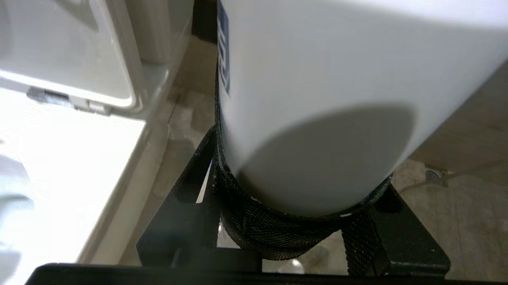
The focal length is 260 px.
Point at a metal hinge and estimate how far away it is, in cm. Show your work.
Pixel: (45, 96)
Endpoints: (26, 93), (110, 109)
Span in the image = sqrt((110 - 26)^2 + (109 - 93)^2) = 86 px
True span: about 10.7 cm
Depth = focal length * true span / span in the image = 260 * 10.7 / 86 = 32.3 cm
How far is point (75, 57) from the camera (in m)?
0.27
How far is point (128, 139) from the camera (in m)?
0.35
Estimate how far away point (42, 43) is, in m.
0.26
